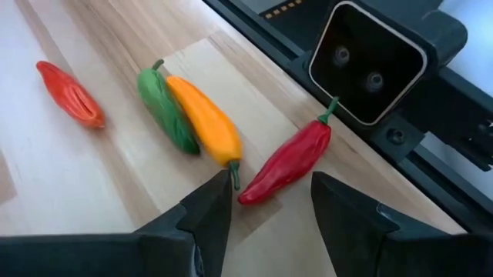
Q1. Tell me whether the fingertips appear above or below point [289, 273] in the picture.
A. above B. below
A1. A. above

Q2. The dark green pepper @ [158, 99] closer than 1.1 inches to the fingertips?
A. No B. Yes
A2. A. No

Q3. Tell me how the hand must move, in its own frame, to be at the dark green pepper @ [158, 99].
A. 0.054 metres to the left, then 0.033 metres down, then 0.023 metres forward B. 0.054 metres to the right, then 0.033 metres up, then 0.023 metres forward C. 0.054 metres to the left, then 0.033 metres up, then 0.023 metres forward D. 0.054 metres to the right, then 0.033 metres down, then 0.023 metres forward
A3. C. 0.054 metres to the left, then 0.033 metres up, then 0.023 metres forward

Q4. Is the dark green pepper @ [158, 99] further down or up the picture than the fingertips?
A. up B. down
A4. A. up

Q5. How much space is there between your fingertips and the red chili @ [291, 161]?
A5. 0.013 metres

